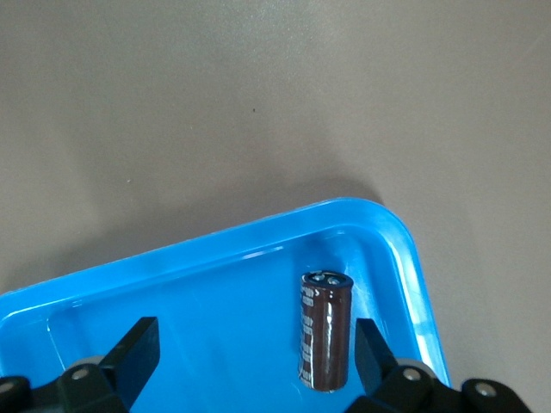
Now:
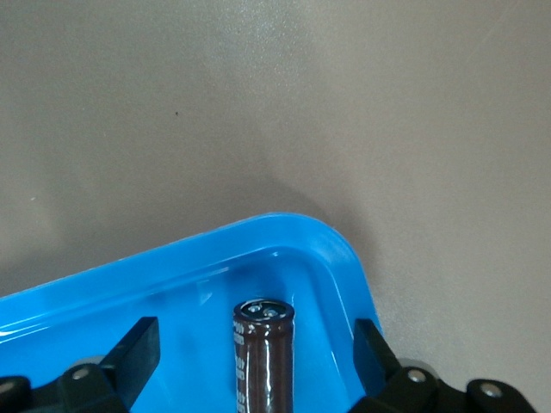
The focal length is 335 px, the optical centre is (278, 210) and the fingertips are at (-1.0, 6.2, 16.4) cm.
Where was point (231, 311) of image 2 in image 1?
[299, 278]
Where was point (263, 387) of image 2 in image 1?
[326, 340]
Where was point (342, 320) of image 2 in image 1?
[395, 290]
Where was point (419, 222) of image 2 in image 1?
[461, 208]
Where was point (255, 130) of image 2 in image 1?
[322, 125]
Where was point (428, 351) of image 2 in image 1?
[462, 320]
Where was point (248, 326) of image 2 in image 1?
[315, 291]
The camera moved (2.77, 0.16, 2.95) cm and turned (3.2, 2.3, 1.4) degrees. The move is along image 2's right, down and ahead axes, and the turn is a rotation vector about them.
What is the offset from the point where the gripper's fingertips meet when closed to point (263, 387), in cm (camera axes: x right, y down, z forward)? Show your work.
In image 1: (326, 340)
Lens distortion: small
With the camera's turn undone = (326, 340) rotated by (-3.2, -2.3, -1.4) degrees = (317, 360)
Disparity in x = 317 - 263 = 54 px
Pixels from centre = 317 - 278 = 39 px
Depth = (focal length * move right - pixels from centre * move ahead) / disparity = (335 * 2.77 - 39 * 2.95) / 54 = (927.95 - 115.05) / 54 = 812.9 / 54 = 15.1 cm
Right of the camera = (x - centre x) * depth / focal length = (263 - 278) * 15.1 / 335 = -0.7 cm
Down from the camera = (y - centre y) * depth / focal length = (387 - 210) * 15.1 / 335 = 8.0 cm
From the fingertips = (right, down, depth) - fingertips = (-0.7, 8.0, 15.1) - (-1.0, 6.2, 16.4) = (0.3, 1.8, -1.3) cm
If I closed now, would that point be between the fingertips? maybe
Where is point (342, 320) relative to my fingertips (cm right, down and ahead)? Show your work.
In image 1: (395, 290)
Lens distortion: small
With the camera's turn undone = (395, 290) rotated by (-3.2, -2.3, -1.4) degrees = (384, 306)
Disparity in x = 384 - 342 = 42 px
Pixels from centre = 384 - 278 = 106 px
Depth = (focal length * move right - pixels from centre * move ahead) / disparity = (335 * 2.77 - 106 * 2.95) / 42 = (927.95 - 312.7) / 42 = 615.25 / 42 = 14.6 cm
Right of the camera = (x - centre x) * depth / focal length = (342 - 278) * 14.6 / 335 = 2.8 cm
Down from the camera = (y - centre y) * depth / focal length = (320 - 210) * 14.6 / 335 = 4.8 cm
From the fingertips = (right, down, depth) - fingertips = (2.8, 4.8, 14.6) - (-1.0, 6.2, 16.4) = (3.8, -1.4, -1.8) cm
If I closed now, would that point be between the fingertips? maybe
